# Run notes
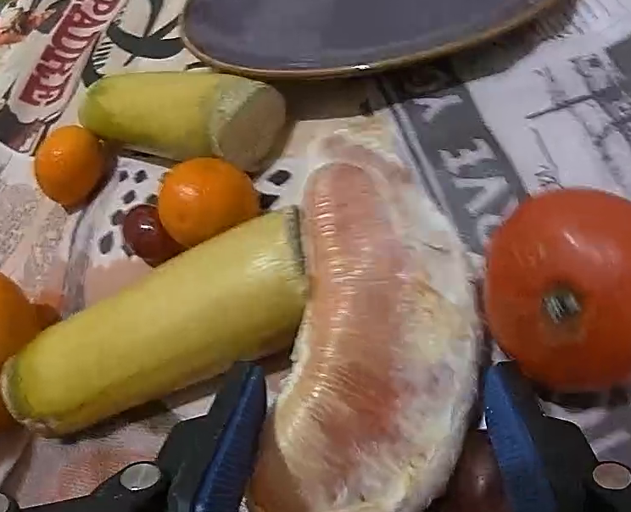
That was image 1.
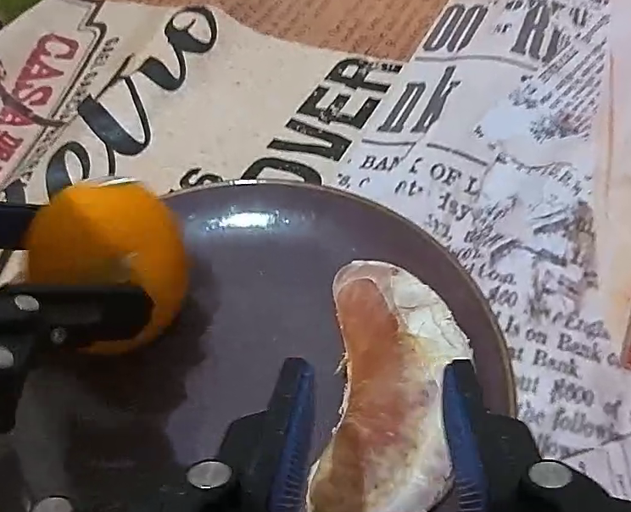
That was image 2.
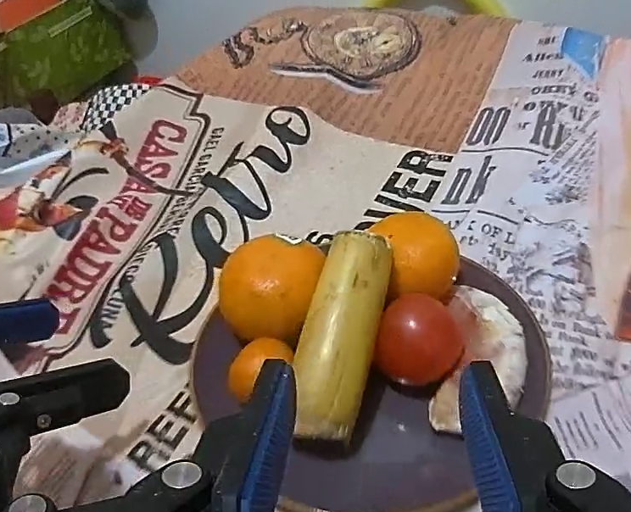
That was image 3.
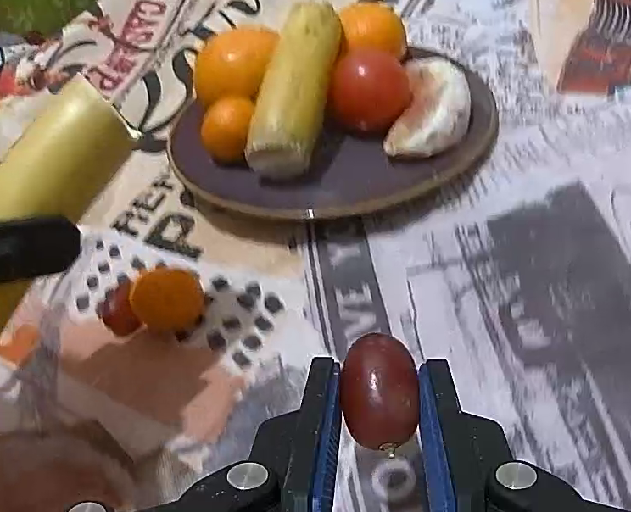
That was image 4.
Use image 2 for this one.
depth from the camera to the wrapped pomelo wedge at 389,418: 0.15 m
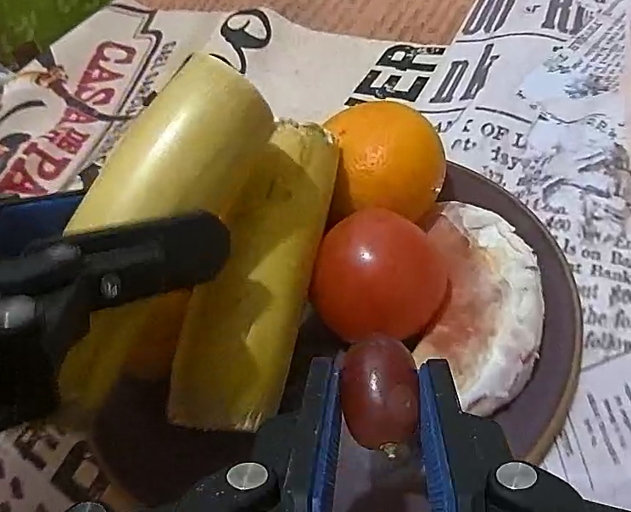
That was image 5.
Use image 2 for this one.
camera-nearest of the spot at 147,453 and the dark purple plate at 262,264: The spot at 147,453
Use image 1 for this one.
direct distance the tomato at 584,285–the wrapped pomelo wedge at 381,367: 0.05 m
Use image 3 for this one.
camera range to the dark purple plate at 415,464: 0.24 m
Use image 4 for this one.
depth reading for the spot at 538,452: 0.17 m
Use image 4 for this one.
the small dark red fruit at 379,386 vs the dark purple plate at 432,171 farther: The dark purple plate
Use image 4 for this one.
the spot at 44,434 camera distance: 0.21 m
